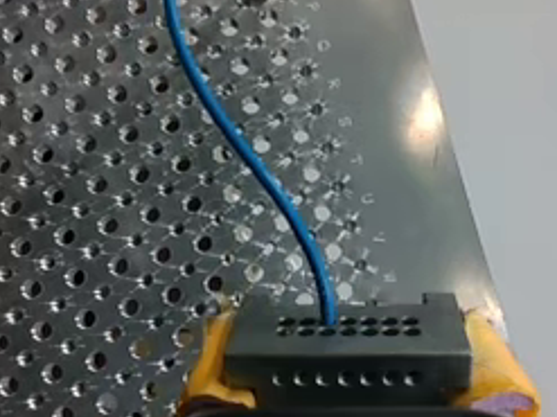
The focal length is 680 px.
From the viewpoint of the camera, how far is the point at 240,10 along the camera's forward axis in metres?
0.344

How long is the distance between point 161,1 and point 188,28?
0.060 feet

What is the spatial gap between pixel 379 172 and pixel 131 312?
0.448 ft

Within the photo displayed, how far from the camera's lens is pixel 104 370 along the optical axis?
0.318 meters

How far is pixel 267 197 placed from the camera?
1.084 ft

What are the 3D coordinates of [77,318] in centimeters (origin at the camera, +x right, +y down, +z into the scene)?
(-9.3, 5.2, 32.3)

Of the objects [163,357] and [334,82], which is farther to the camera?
[334,82]

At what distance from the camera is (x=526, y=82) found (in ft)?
1.122

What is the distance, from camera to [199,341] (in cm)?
32.0

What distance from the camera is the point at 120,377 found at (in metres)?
0.319

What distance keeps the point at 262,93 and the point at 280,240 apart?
0.073 meters

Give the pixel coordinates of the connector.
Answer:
(348, 345)

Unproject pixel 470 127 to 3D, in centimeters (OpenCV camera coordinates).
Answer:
(9.7, -4.1, 33.9)

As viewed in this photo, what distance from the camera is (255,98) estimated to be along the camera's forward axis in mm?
338

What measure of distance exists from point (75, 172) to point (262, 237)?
9.4 centimetres

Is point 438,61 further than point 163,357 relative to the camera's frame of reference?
Yes

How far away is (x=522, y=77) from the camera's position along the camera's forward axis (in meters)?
0.342

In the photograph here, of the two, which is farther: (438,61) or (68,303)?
(438,61)
